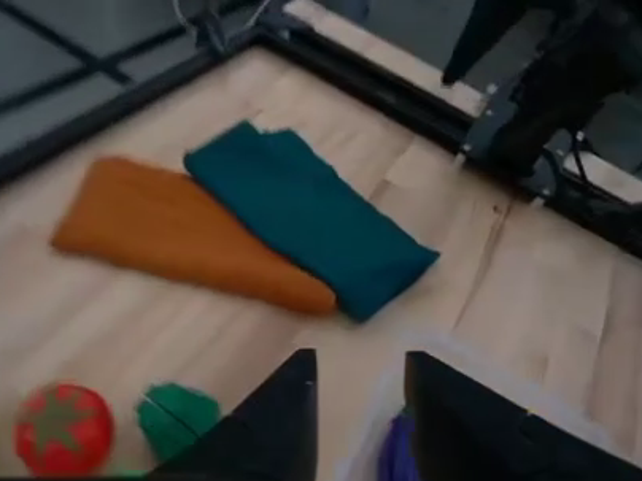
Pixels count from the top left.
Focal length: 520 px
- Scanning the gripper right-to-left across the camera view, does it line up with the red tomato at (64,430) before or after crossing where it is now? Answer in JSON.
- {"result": "after"}
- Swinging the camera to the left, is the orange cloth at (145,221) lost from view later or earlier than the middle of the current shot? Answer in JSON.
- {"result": "later"}
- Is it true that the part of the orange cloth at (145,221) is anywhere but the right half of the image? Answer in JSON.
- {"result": "yes"}
